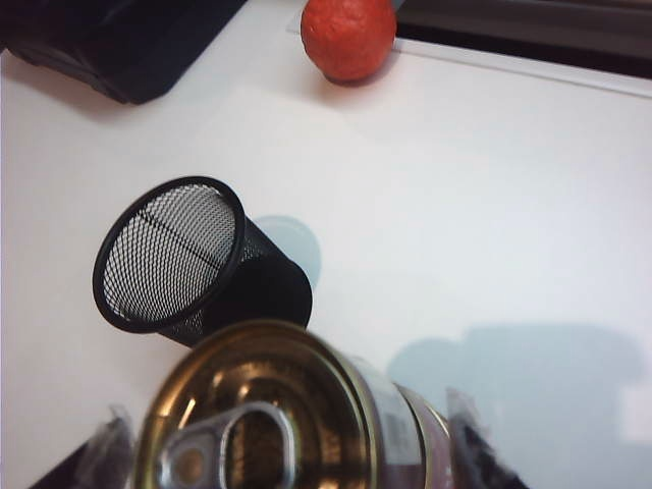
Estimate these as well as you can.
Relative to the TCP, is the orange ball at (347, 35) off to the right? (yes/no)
yes
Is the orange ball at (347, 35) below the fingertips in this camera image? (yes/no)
No.
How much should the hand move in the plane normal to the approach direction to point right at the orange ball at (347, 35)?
Move 1.4 centimetres right and 3.4 centimetres up.
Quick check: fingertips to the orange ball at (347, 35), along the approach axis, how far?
30.8 centimetres ahead.
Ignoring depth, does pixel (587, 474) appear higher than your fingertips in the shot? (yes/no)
No.
